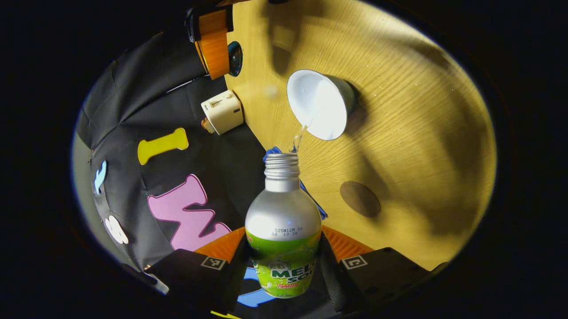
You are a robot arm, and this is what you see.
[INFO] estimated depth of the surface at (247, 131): 25.4 inches
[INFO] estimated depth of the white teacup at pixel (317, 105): 5.2 inches
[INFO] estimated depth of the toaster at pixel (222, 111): 19.9 inches
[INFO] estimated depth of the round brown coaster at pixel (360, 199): 8.5 inches
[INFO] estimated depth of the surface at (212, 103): 19.6 inches
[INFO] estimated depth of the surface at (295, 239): 3.1 inches
